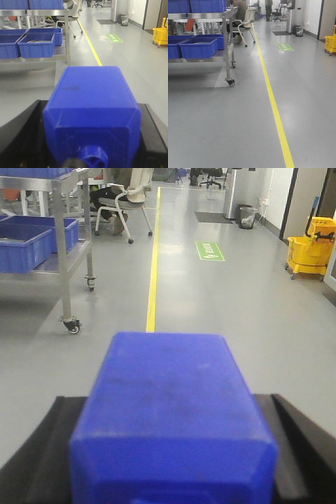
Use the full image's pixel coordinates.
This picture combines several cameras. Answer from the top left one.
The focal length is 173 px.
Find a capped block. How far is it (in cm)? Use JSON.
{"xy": [91, 95], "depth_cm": 8.9}
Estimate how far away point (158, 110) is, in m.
1.694
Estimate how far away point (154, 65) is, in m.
2.622
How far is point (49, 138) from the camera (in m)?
0.078
